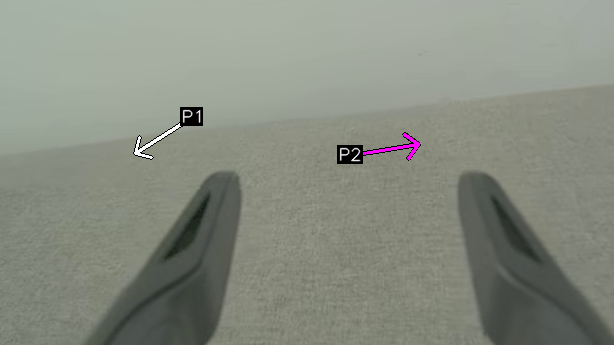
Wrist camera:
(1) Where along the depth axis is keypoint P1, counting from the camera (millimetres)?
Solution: 506 mm
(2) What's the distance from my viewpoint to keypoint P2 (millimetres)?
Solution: 408 mm
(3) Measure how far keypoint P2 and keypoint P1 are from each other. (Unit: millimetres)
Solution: 259 mm
